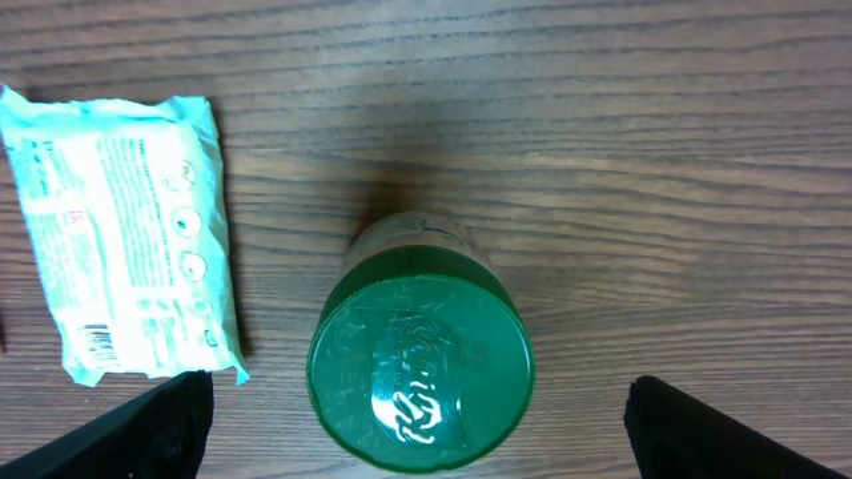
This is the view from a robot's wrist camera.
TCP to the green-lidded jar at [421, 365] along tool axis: 1.5 centimeters
